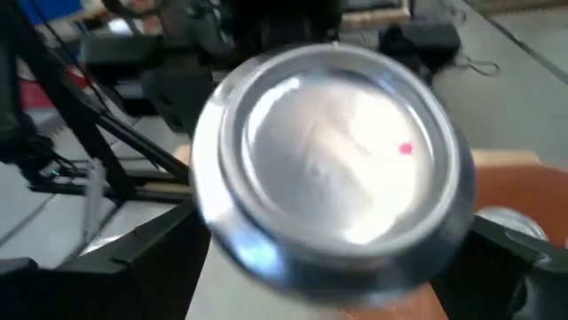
* **measured depth of the can seen at <332, 164> (metres):** 0.07
* **Vertical gripper aim correction toward the can seen at <332, 164> (wrist cam):** up
